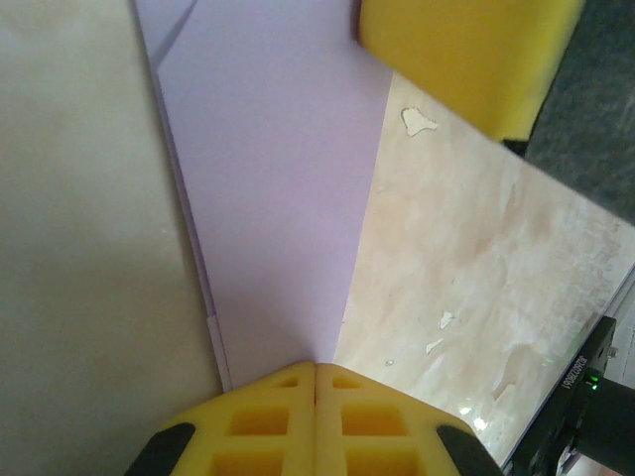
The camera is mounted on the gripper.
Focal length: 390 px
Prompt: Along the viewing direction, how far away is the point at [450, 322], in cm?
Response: Roughly 14.2 centimetres from the viewpoint.

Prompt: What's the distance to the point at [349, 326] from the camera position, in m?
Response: Estimated at 0.101 metres.

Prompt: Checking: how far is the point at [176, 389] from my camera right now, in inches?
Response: It's roughly 2.8 inches from the lens.

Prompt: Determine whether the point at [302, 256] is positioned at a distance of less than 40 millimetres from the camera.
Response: nope

